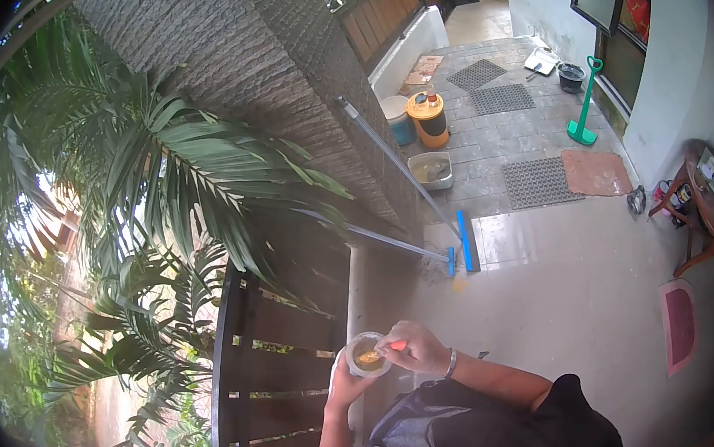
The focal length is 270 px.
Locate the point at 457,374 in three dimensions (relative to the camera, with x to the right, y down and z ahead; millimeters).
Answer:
(168, 254, 383)

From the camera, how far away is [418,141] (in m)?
2.140

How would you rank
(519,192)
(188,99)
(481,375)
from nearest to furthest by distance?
(481,375), (188,99), (519,192)

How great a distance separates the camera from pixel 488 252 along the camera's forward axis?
1.476 metres

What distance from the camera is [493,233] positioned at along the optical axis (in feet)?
5.012

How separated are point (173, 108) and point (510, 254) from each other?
175.2 centimetres

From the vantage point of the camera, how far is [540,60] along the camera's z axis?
2052 mm

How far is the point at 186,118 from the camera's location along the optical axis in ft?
2.295

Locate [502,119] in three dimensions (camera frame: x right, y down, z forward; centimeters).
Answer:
(120.8, -87.4, 190.5)

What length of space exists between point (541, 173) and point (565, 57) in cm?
185.9

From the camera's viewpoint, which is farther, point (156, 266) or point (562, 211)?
point (562, 211)

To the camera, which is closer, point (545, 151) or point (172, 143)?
point (172, 143)

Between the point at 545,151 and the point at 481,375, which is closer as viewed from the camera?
the point at 481,375

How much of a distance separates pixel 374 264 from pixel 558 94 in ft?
7.379

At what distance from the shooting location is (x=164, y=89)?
23.37 inches

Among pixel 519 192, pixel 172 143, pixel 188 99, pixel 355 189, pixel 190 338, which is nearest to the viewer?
pixel 188 99

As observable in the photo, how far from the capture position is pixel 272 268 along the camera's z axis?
788 mm

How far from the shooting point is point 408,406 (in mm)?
367

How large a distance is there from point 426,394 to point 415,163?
5.461 ft

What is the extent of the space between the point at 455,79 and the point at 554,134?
1.183 m

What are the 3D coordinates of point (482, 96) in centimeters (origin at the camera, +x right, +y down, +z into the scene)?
(115.7, -118.9, 213.3)

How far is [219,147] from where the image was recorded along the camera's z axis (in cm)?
51.1

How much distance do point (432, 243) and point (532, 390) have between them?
4.394 feet
